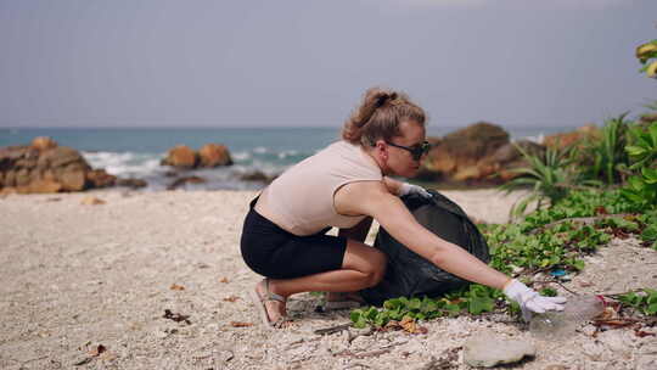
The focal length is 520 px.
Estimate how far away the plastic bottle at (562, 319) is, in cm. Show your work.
Endpoints: (534, 335), (602, 299)
Physical size: about 38.2 cm
Apparent size = sqrt((602 - 534)^2 + (335 - 299)^2) = 77 px
Depth = focal length * physical size / apparent size = 520 * 38.2 / 77 = 258.0 cm
